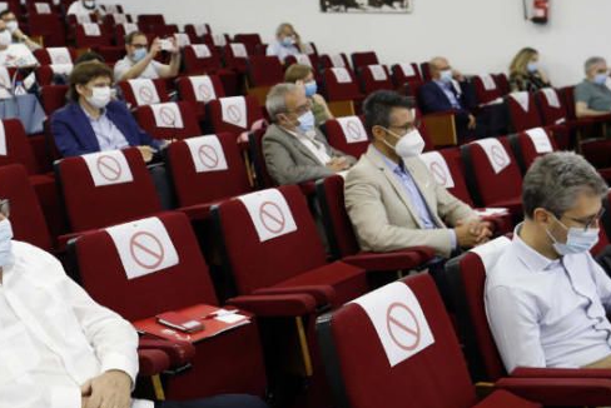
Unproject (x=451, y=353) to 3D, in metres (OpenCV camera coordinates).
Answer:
(0.34, 0.35, 1.97)

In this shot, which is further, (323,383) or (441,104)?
(441,104)

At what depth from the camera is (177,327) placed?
2189 mm

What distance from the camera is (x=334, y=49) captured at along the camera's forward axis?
1063 centimetres

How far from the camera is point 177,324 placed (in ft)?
7.24

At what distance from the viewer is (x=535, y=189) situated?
225cm

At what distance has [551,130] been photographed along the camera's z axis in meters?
5.69

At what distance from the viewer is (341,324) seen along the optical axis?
65.6 inches

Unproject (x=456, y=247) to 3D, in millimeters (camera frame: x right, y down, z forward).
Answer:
(563, 161, 3173)

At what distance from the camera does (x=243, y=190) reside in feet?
13.0

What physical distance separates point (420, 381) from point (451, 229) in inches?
56.5

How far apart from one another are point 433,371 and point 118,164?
1.89m

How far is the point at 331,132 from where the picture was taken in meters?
4.70

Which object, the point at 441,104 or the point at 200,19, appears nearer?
the point at 441,104

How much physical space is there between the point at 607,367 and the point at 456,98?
5717mm

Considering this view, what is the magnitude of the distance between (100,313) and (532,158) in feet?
9.80

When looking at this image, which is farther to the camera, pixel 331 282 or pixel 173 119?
pixel 173 119

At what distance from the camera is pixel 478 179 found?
4.01 meters

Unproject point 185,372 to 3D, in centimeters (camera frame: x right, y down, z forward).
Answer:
(-33, 46, 227)

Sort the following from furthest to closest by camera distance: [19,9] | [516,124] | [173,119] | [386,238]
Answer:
[19,9] > [516,124] > [173,119] > [386,238]

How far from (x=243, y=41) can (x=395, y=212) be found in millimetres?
7511

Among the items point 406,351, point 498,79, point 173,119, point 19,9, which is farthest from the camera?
point 19,9

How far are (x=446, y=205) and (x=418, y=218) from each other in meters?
0.29
